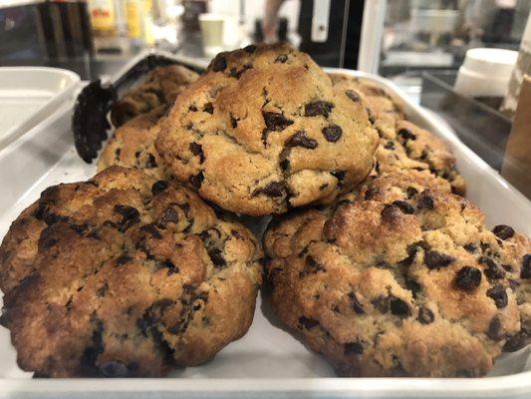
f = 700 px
Can you tell how far the chocolate chip at pixel column 301, row 141 is from the camera? No need to be exact.
Answer: approximately 12 inches
